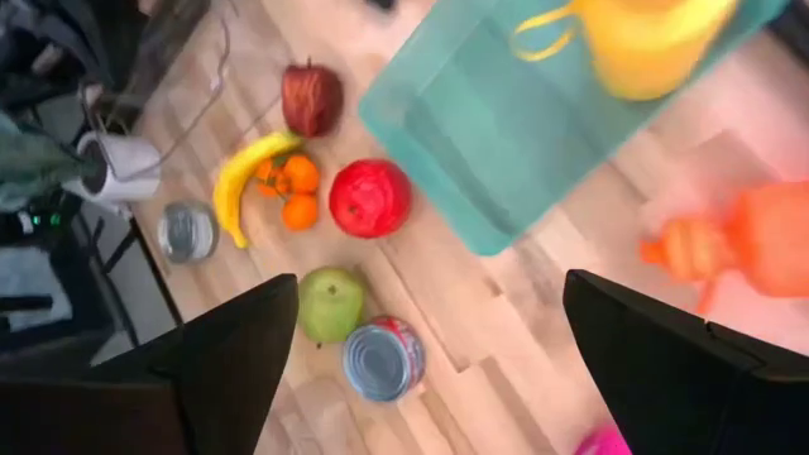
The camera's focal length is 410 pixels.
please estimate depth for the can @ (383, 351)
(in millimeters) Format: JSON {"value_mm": 421}
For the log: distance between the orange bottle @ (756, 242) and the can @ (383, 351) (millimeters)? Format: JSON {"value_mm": 315}
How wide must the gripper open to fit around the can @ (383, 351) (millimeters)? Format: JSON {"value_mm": 88}
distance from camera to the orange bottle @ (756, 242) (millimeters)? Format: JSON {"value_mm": 252}
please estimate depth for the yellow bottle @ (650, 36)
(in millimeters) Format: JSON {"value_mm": 201}
